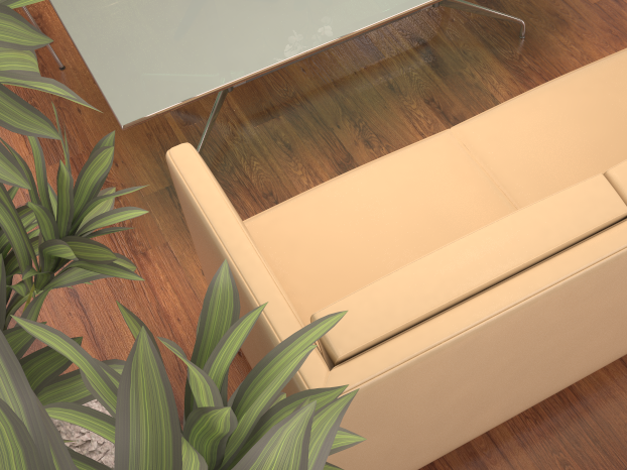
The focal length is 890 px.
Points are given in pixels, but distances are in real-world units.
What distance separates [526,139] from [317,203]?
2.26 ft

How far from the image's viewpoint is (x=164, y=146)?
3455 mm

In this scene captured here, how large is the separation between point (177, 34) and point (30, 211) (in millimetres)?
1245

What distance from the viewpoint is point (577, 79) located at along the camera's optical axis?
114 inches

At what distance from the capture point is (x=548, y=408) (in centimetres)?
265

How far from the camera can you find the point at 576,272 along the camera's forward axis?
2.01 metres

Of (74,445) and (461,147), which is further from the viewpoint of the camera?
(461,147)

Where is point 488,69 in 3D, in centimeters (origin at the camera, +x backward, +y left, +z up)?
(-357, -70, 66)

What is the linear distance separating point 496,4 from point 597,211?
6.43 feet

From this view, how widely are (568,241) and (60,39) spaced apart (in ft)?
8.56

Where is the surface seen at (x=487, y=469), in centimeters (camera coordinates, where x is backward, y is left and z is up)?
(-255, -51, -69)

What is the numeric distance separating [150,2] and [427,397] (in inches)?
68.5

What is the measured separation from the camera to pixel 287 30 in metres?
2.94

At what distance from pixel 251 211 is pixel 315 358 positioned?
137cm

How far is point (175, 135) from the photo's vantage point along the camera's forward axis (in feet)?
11.4

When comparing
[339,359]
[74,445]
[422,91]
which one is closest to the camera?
[339,359]

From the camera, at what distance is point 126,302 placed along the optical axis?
3032 mm

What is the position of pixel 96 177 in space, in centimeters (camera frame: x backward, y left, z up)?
(-165, 39, 10)

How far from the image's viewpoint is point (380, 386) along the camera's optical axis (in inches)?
75.1

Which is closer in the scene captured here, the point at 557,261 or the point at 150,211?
the point at 557,261

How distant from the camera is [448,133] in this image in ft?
9.27

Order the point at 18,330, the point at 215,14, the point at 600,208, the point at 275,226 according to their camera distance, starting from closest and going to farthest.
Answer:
the point at 18,330
the point at 600,208
the point at 275,226
the point at 215,14
